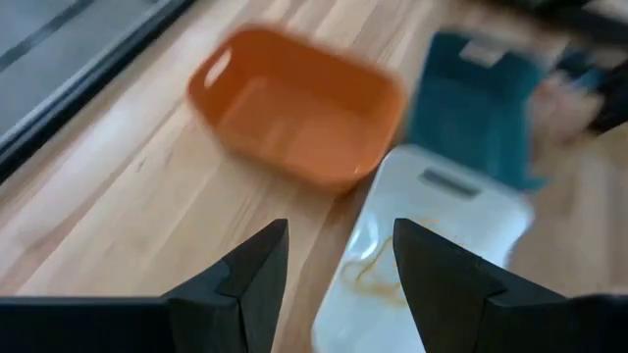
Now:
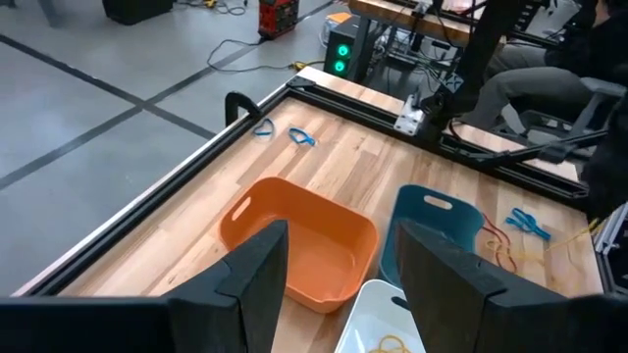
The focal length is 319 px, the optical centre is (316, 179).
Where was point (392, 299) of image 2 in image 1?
[424, 174]
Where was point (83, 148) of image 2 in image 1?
[56, 39]
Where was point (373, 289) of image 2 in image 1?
[398, 163]
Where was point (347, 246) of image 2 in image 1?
[362, 115]
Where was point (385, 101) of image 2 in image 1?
out of view
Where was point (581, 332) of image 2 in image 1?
on the gripper
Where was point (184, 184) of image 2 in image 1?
[146, 48]
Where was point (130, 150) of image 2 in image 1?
[110, 39]
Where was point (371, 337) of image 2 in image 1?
[393, 221]
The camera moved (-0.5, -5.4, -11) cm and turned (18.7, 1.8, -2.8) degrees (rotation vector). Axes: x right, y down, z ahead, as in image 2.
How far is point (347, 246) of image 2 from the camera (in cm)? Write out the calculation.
In image 1: (362, 115)
Lens distortion: small
With the camera's turn undone = (362, 115) rotated by (-18.7, -1.8, 2.8) degrees = (352, 222)
Disparity in y = 222 - 246 = -24 px
Pixels from centre = 222 - 179 = 43 px
Depth = (focal length * move down - pixels from centre * move ahead) / disparity = (319 * (-5.4) - 43 * (-11)) / (-24) = (-1722.6 - (-473)) / (-24) = -1249.6 / (-24) = 52.1 cm
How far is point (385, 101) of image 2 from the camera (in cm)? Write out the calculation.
In image 1: out of view, so can't triangulate
Estimated depth ≈ 88.5 cm
